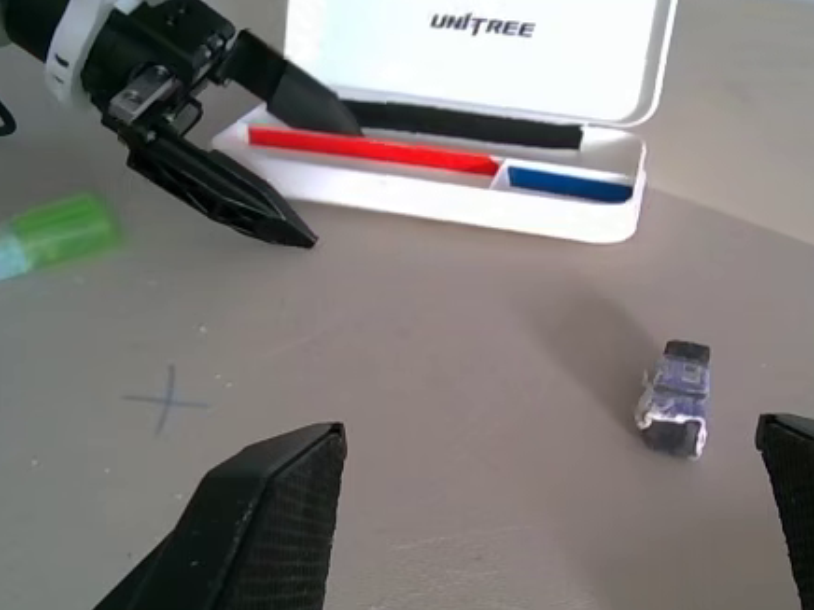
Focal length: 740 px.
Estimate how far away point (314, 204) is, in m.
0.342
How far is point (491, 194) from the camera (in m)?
0.317
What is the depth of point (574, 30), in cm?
36.3
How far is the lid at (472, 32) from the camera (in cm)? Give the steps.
Physical size ≈ 19.5 cm
Edges: (288, 32), (671, 32)
Size in the image = 671 - 288 = 383 px
Distance from the camera = focal length × physical size / size in the image = 740 × 19.5 / 383 = 37.7 cm
